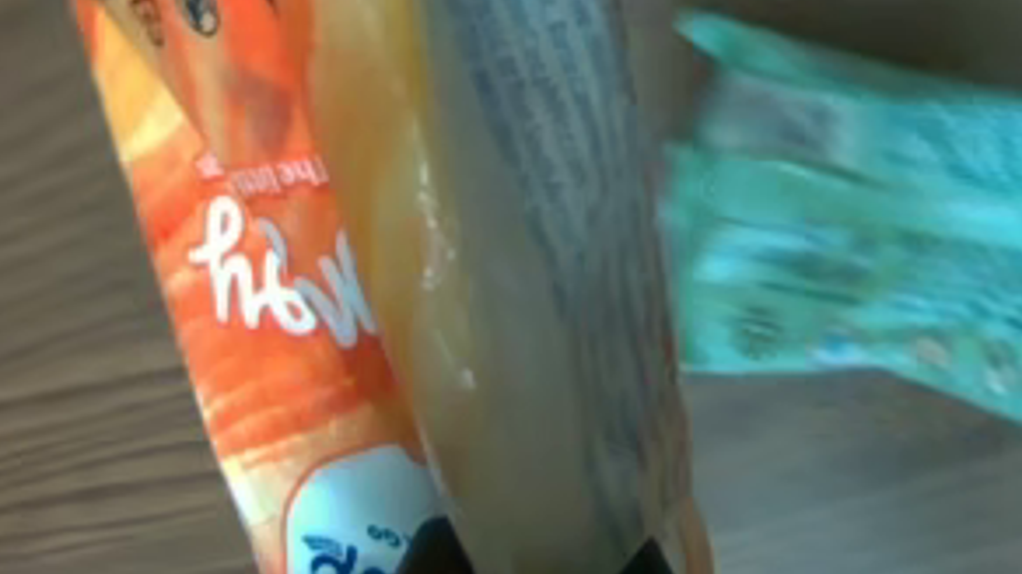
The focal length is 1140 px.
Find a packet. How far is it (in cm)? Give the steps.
Location: (967, 239)
Opposite edges: (927, 383), (993, 92)
Size in the image = √((993 - 927)² + (383 - 92)²) = 298 px
Physical size ≈ 6.1 cm
Depth = focal length · physical size / size in the image = 1140 · 6.1 / 298 = 23.3 cm
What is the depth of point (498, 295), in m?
0.080
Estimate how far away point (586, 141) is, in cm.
8.8
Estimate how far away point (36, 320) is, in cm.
31.2
